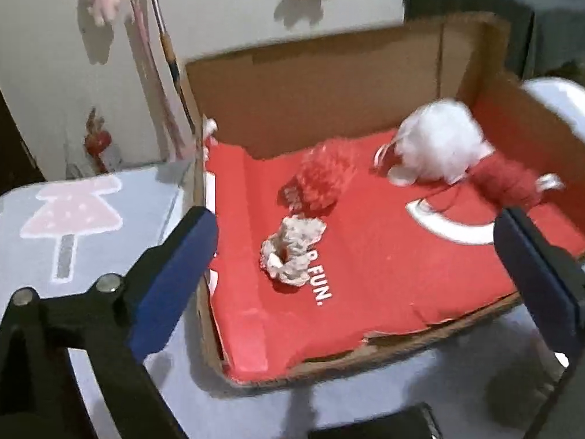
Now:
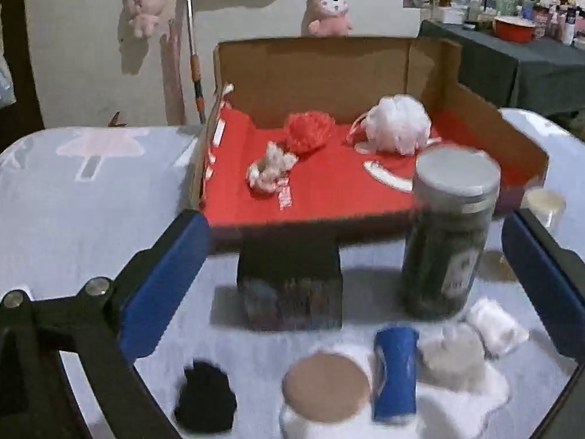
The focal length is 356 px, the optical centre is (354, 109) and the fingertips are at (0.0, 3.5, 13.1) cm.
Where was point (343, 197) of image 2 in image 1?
[395, 268]
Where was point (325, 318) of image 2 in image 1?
out of view
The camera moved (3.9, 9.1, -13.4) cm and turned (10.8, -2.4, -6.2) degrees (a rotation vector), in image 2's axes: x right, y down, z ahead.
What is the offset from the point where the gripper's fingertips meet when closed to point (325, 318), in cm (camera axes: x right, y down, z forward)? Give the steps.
In image 1: out of view, so can't triangulate
Depth by eye ≈ 21.7 cm
Right of the camera ≈ -2.0 cm
Down from the camera ≈ 14.5 cm
Offset = (right, down, depth) - fingertips = (-2.0, 14.5, 21.7) - (0.0, 3.5, 13.1) = (-2.0, 11.0, 8.6) cm
Would the fingertips close on that exact spot? no
